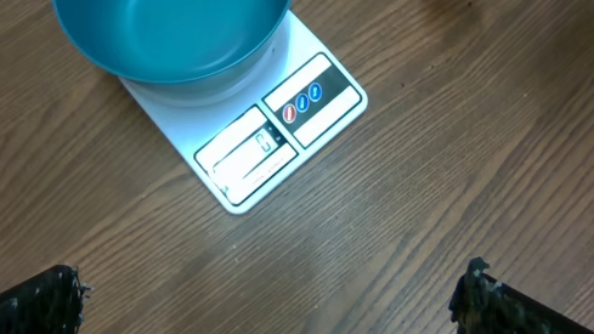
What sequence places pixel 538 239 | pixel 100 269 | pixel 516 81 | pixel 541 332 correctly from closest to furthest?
pixel 541 332 < pixel 100 269 < pixel 538 239 < pixel 516 81

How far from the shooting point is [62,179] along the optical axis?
331 mm

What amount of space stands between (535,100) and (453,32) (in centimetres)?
9.4

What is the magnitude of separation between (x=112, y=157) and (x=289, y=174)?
0.515ft

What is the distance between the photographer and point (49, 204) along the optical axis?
32.7 cm

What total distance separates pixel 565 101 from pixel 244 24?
293 mm

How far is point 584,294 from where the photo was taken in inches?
13.16

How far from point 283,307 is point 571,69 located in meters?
0.334

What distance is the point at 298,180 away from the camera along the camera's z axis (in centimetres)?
33.9

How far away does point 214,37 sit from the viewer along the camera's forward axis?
0.317 metres

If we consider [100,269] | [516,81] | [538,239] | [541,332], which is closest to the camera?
[541,332]

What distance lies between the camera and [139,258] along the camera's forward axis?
322 millimetres

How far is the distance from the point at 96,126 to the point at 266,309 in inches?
8.51

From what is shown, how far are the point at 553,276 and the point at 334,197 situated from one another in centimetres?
18.7

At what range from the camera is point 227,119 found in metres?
0.323

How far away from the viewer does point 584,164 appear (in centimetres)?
35.4

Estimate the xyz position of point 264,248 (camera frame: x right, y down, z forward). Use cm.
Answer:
(-2.7, 6.7, 32.8)

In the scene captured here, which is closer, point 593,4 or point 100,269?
point 100,269

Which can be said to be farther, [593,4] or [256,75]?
[593,4]

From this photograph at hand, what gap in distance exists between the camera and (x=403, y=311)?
12.80 inches

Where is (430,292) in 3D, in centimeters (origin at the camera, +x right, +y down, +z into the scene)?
(10.7, 10.0, 32.8)

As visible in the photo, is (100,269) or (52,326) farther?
(100,269)

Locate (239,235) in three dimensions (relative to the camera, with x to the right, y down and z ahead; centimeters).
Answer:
(-4.8, 5.6, 32.9)
